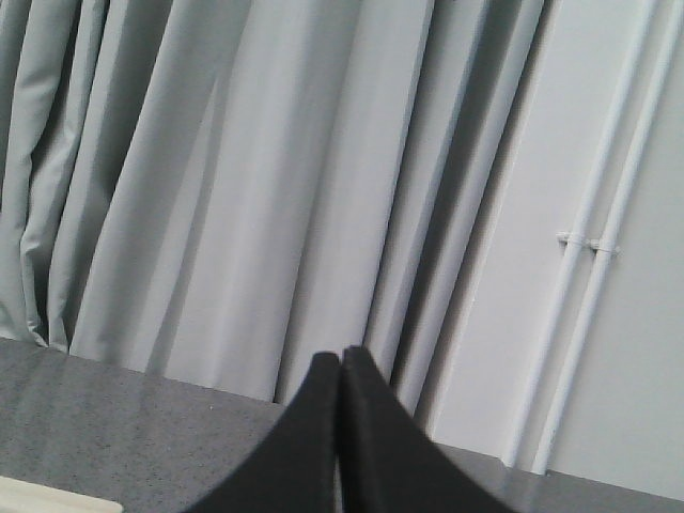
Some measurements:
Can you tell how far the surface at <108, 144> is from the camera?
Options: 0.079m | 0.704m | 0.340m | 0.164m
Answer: 0.704m
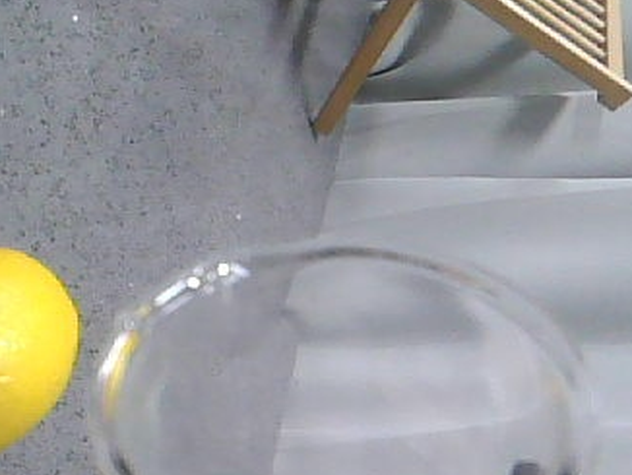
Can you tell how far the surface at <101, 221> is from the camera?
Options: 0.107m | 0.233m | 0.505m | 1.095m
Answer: 0.505m
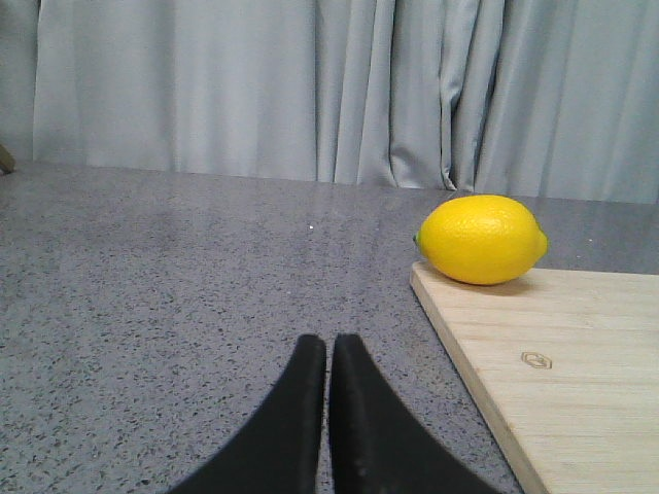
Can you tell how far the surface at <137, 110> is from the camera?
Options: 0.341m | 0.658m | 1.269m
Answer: 0.658m
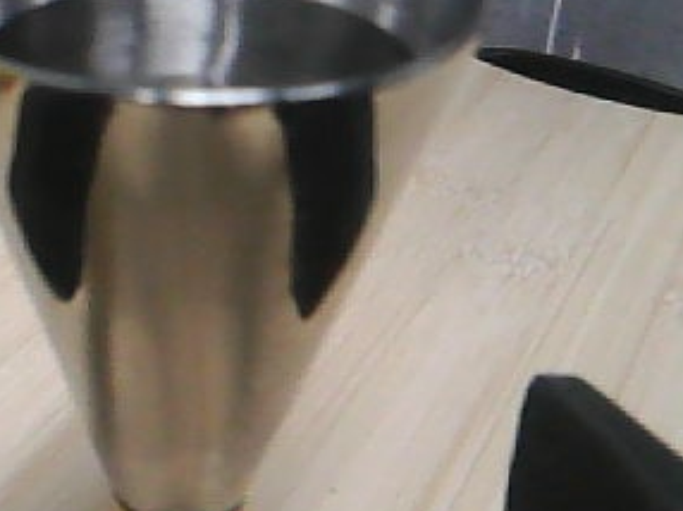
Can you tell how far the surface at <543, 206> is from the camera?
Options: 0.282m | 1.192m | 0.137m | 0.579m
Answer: 0.282m
